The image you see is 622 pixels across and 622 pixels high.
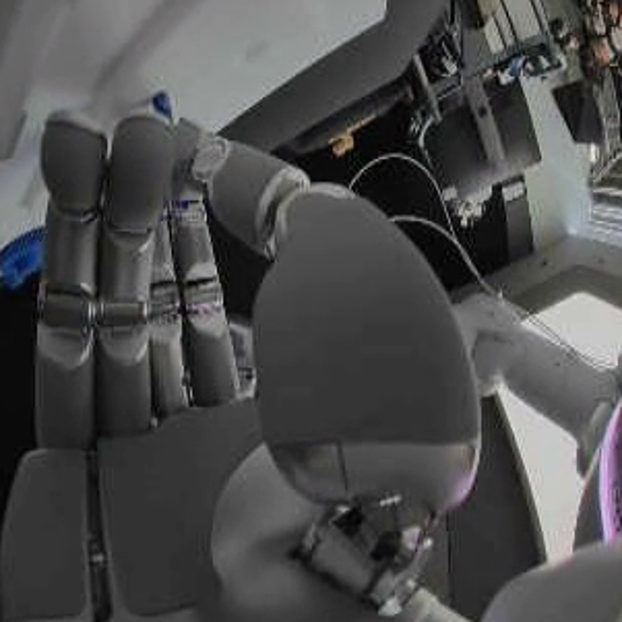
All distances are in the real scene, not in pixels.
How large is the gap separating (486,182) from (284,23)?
1.295m

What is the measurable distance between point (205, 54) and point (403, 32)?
248 millimetres

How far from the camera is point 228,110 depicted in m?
0.181

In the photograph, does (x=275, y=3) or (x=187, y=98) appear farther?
(x=187, y=98)

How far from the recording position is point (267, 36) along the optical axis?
0.107 metres

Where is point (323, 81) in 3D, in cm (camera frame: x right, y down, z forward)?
(2.4, -20.1, 26.7)

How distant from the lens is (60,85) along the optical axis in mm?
52

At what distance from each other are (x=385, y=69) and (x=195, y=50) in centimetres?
39.4

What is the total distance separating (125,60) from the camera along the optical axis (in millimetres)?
64

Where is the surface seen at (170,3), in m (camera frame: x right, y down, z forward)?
(-0.039, -0.075, 0.054)

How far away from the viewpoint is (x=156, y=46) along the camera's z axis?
0.066m

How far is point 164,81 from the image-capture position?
3.51 inches

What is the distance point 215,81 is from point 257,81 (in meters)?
0.047

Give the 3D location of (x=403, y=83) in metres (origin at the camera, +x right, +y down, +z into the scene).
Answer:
(0.499, -0.832, 1.133)

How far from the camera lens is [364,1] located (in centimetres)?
12.3

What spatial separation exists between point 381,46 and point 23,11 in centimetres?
31.6

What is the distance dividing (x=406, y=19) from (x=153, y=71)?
0.237 meters

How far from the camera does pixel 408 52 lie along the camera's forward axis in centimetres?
33.2

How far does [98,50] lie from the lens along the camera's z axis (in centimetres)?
5.2

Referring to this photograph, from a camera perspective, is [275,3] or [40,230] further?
[40,230]
